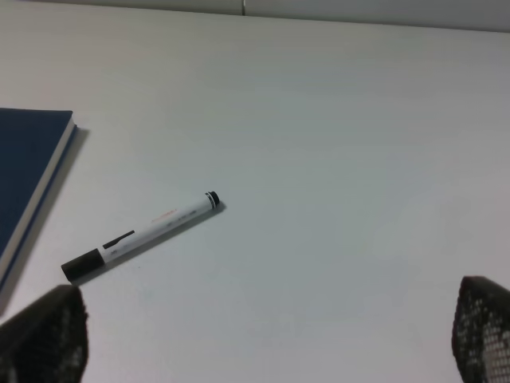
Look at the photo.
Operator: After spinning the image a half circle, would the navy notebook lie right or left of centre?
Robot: right
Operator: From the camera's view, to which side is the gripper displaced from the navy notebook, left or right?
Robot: right
